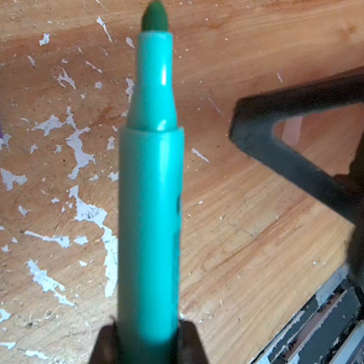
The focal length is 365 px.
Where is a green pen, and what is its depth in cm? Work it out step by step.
Pixel: (149, 189)
Opposite edges: (118, 235), (179, 237)
Apparent size = √((179 - 118)² + (237 - 235)²) = 61 px
Real size ≈ 1.3 cm
Distance from the camera = focal length · real size / apparent size = 365 · 1.3 / 61 = 7.8 cm
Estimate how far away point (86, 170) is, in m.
0.255
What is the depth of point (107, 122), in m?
0.275
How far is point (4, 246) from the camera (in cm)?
21.7
